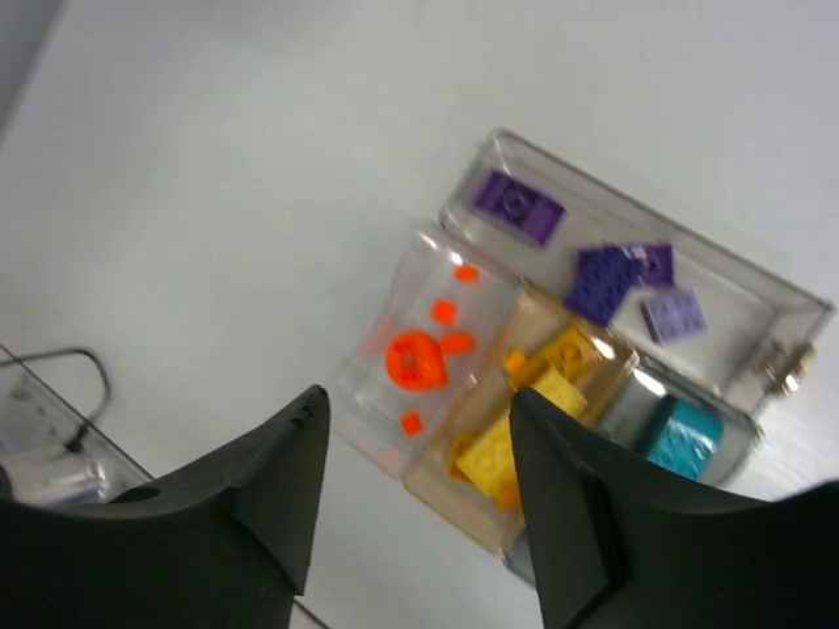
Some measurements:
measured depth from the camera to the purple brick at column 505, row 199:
35.4 centimeters.
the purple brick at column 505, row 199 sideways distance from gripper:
5.8 centimeters to the right.
